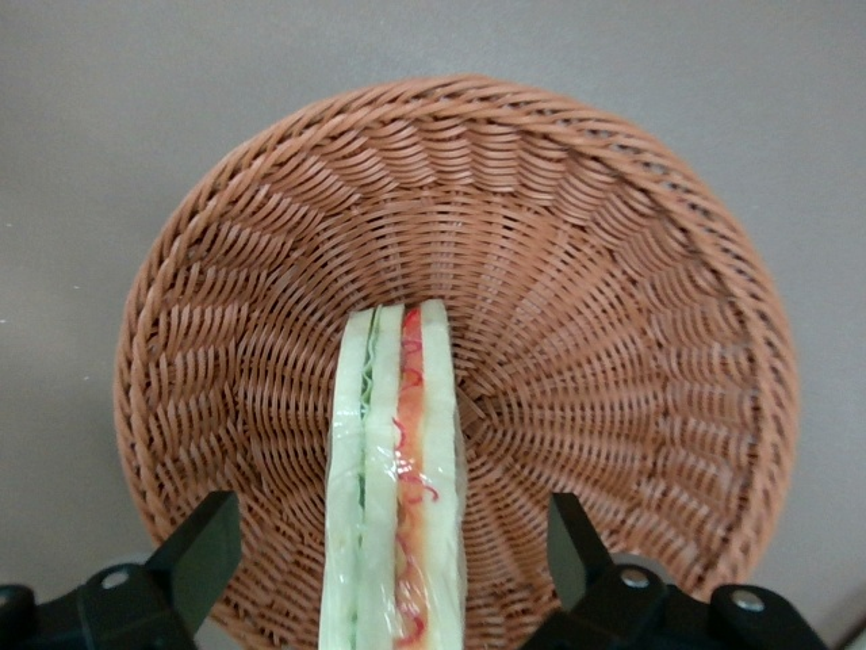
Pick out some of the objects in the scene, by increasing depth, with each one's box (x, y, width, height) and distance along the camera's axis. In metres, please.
- wrapped sandwich: [319, 301, 146, 349], 0.179 m
- brown wicker basket: [115, 77, 682, 572], 0.254 m

